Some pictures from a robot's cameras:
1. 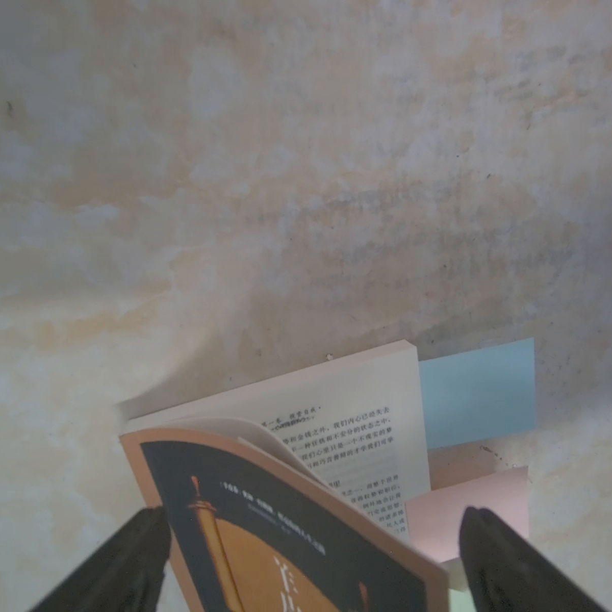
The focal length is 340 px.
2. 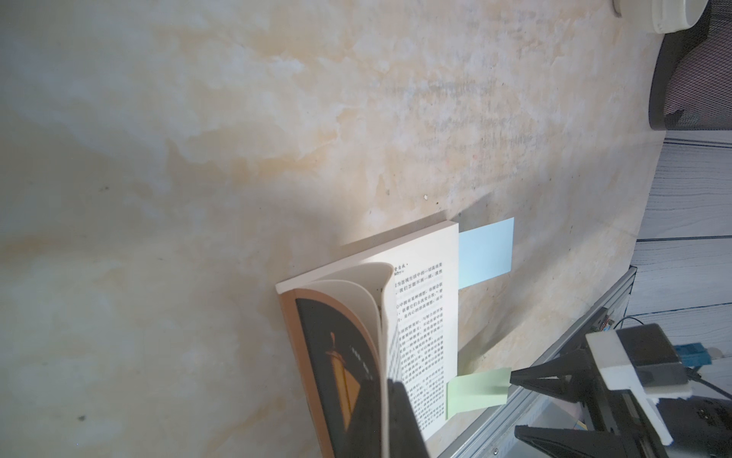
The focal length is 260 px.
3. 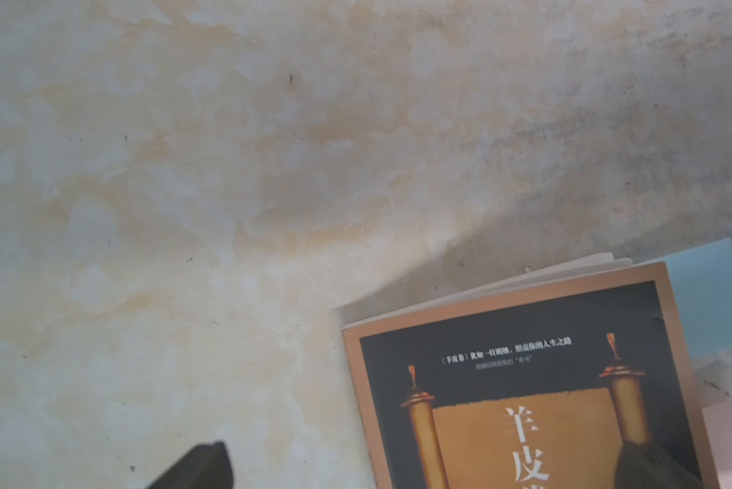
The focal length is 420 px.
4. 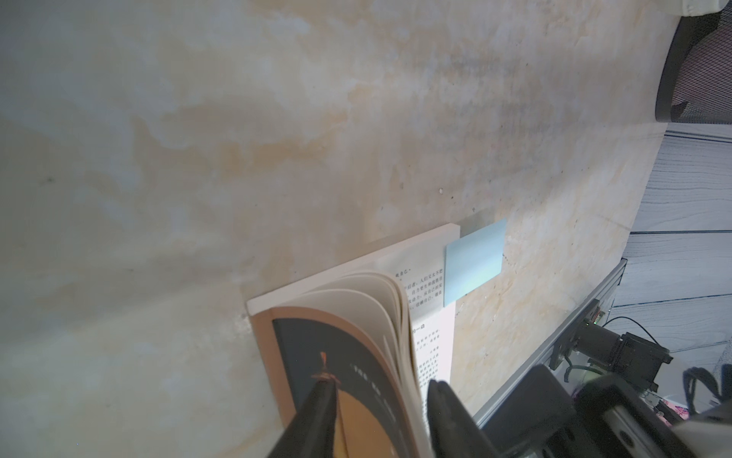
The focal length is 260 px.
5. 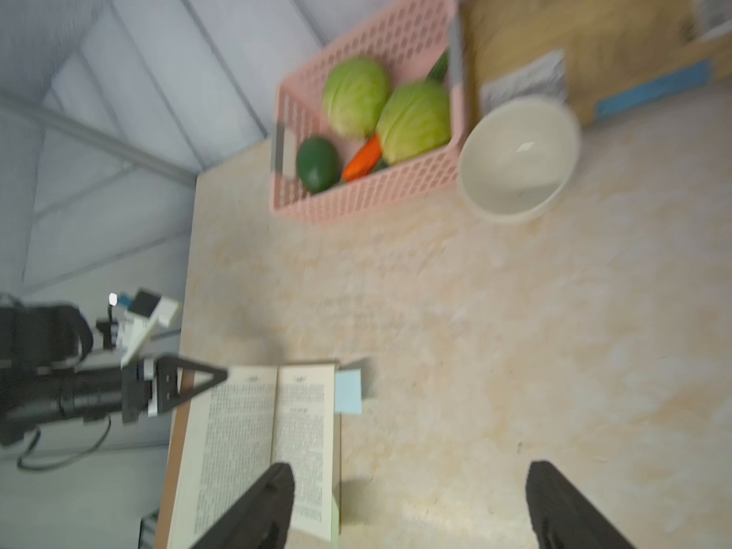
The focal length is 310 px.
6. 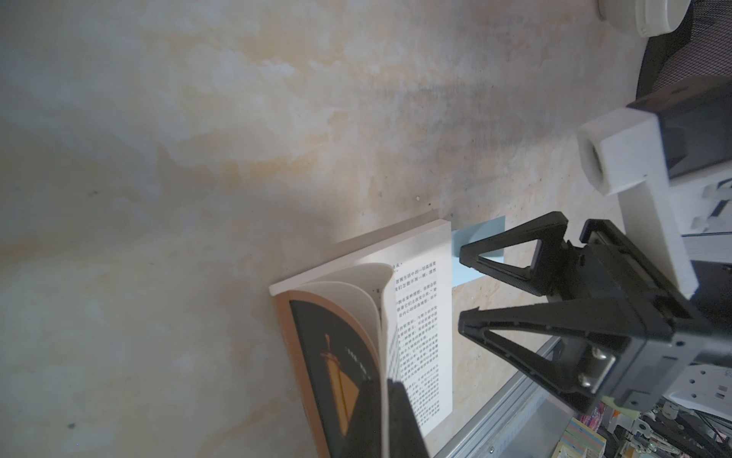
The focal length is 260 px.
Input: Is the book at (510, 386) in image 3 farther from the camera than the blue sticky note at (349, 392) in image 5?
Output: nope
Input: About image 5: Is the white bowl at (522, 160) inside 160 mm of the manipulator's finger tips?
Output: nope
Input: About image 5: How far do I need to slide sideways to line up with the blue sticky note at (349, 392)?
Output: 91 mm left
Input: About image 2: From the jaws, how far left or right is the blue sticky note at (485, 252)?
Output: 115 mm right
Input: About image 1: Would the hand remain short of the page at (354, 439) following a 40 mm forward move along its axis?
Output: yep
